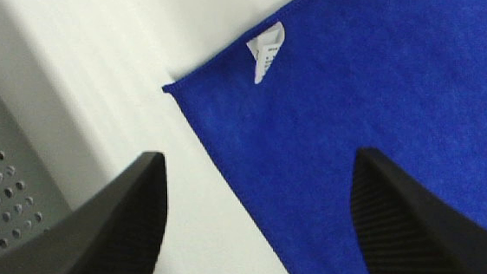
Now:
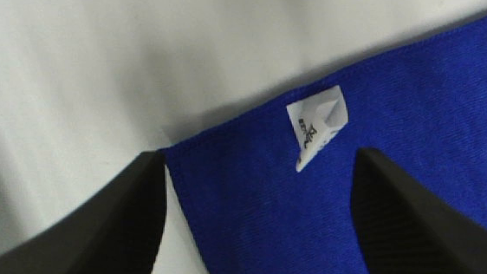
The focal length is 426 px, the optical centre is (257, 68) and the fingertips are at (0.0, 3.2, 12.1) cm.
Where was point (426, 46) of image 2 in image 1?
out of view
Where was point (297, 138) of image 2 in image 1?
[257, 63]
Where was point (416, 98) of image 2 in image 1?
[340, 20]
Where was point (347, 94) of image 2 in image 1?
[288, 26]
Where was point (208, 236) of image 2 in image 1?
[214, 146]
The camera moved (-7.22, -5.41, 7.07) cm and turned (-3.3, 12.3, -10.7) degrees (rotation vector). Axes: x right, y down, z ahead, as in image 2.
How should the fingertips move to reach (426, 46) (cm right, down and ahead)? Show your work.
Same point in image 1: out of view, so can't triangulate
Depth by eye ~ 19.3 cm
Right of the camera = (x - centre x) * depth / focal length = (426 - 257) * 19.3 / 426 = 7.7 cm
Down from the camera = (y - centre y) * depth / focal length = (46 - 68) * 19.3 / 426 = -1.0 cm
Offset = (right, down, depth) - fingertips = (7.7, -1.0, 19.3) - (0.0, 3.2, 12.1) = (7.7, -4.2, 7.2) cm
Between the fingers? no
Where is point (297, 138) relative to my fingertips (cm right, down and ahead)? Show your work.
Same point in image 1: (257, 63)
Lens distortion: small
Corrected for the turn = (257, 63) rotated by (3.3, -12.3, 10.7) degrees = (168, 29)
Disparity in x = 168 - 297 = -129 px
Pixels from centre = 168 - 257 = -89 px
Depth = (focal length * move right - pixels from centre * move ahead) / disparity = (426 * (-7.22) - (-89) * 7.07) / (-129) = (-3075.72 - (-629.23)) / (-129) = -2446.49 / (-129) = 19.0 cm
Right of the camera = (x - centre x) * depth / focal length = (297 - 257) * 19.0 / 426 = 1.8 cm
Down from the camera = (y - centre y) * depth / focal length = (138 - 68) * 19.0 / 426 = 3.1 cm
Offset = (right, down, depth) - fingertips = (1.8, 3.1, 19.0) - (0.0, 3.2, 12.1) = (1.8, -0.1, 6.9) cm
Between the fingers? no
